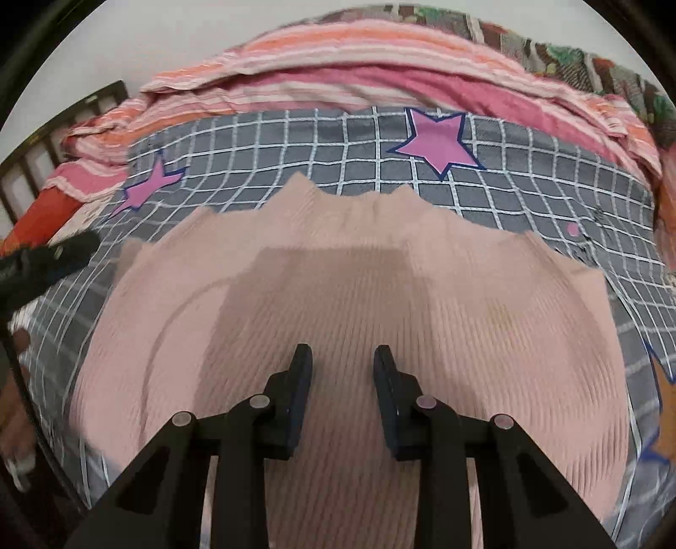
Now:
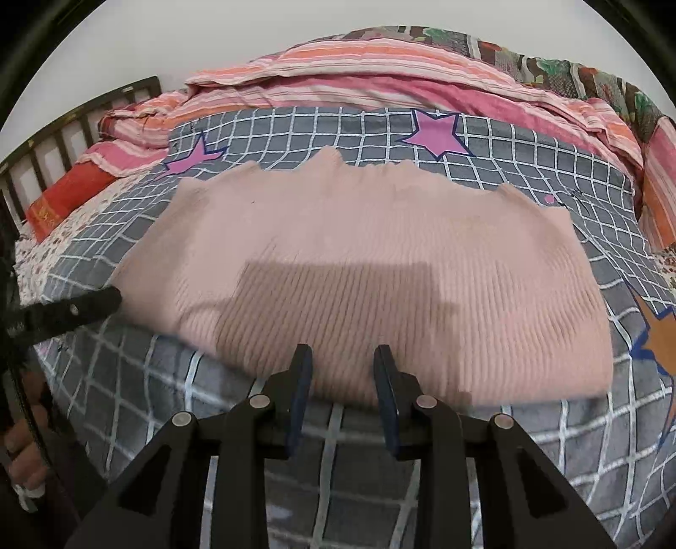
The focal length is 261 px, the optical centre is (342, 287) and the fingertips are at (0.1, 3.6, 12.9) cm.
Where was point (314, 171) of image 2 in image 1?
[285, 210]
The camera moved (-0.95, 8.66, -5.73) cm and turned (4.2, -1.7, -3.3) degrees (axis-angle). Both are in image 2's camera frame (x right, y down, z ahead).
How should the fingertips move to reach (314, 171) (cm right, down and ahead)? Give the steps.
Same point in image 1: (285, 210)
Lens distortion: too large to triangulate
Estimated depth ~ 26.3 cm
Right of the camera ~ -3.0 cm
Down from the camera ~ -12.7 cm
Offset = (right, down, depth) - fingertips = (-3.0, -12.7, 26.3) - (0.1, 3.6, 12.9) = (-3.1, -16.3, 13.4) cm
Between the fingers? no
